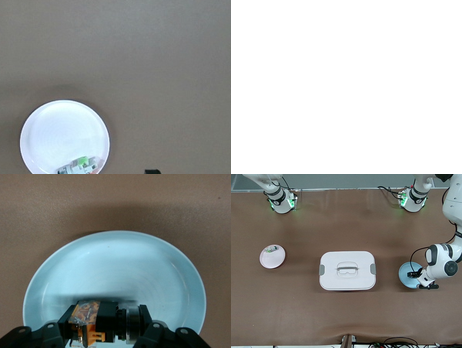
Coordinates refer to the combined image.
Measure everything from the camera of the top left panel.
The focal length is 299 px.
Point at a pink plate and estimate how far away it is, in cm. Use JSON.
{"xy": [60, 139], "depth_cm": 61.7}
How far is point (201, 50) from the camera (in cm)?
60.2
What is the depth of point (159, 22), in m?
0.600
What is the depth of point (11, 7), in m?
0.606
